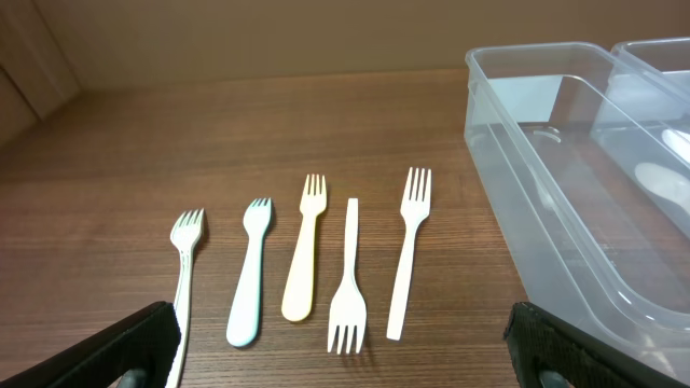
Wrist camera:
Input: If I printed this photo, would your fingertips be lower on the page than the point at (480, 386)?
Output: no
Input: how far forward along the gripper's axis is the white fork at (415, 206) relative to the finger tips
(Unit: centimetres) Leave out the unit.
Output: 22.6
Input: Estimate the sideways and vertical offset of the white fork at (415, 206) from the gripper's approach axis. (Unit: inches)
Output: 2.7 to the right / 3.4 down
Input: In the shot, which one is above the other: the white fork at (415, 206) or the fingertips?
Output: the white fork at (415, 206)
